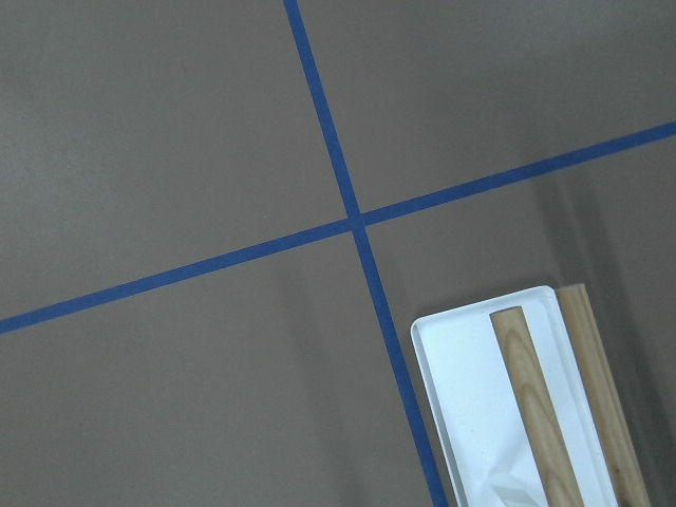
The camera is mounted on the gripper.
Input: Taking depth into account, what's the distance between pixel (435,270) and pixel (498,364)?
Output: 8.0 centimeters.
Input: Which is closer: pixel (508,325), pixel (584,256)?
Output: Pixel (508,325).
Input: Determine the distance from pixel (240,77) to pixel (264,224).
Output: 11.7 centimeters.
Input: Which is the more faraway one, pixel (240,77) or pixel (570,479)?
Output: Pixel (240,77).
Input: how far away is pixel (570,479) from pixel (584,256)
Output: 18.6 centimeters.
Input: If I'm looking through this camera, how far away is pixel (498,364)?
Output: 35.0 centimeters.
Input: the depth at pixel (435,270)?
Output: 35.9 centimeters.
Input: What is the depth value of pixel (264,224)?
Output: 36.9 centimeters.
